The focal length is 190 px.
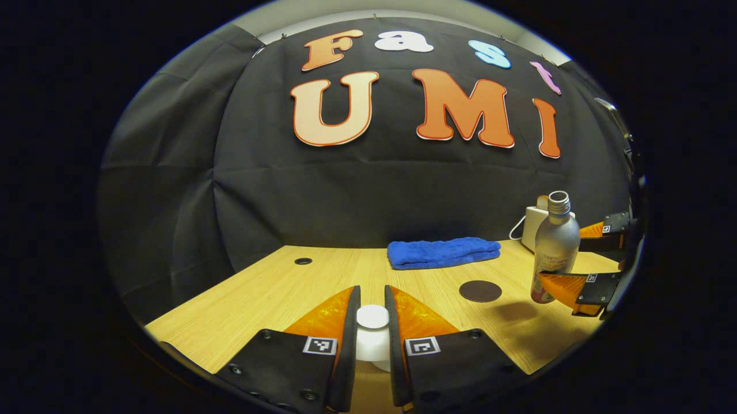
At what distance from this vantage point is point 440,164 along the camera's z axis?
53.3 cm

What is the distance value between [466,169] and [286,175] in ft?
1.992

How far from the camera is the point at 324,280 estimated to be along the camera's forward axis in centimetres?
41.3

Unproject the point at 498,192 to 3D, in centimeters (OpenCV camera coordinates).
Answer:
(46.2, -8.0, 53.5)

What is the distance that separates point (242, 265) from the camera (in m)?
0.608

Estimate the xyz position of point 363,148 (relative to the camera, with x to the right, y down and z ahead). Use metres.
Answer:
(-0.019, -0.230, 0.544)

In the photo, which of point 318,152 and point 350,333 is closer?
point 350,333

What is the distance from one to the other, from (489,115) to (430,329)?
2.268 ft

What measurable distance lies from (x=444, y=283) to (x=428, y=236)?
259mm

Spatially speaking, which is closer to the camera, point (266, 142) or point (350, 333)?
point (350, 333)

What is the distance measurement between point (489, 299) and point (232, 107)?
3.494 feet

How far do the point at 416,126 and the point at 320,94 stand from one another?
36.5 centimetres

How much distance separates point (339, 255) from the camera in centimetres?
59.5

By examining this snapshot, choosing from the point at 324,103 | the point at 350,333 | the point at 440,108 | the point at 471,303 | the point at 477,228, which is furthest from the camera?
the point at 477,228

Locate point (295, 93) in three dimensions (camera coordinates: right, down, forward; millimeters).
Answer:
(-277, -512, 517)

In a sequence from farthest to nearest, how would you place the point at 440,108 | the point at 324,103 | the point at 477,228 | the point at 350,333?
the point at 477,228
the point at 324,103
the point at 440,108
the point at 350,333

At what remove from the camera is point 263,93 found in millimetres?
504

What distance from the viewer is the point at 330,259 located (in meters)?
0.553

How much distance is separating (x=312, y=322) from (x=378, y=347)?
41 millimetres

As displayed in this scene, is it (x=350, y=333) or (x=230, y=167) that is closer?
(x=350, y=333)

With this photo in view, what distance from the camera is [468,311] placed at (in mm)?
249

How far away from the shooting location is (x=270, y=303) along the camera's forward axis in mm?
282

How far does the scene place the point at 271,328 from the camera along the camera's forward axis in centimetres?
21.0
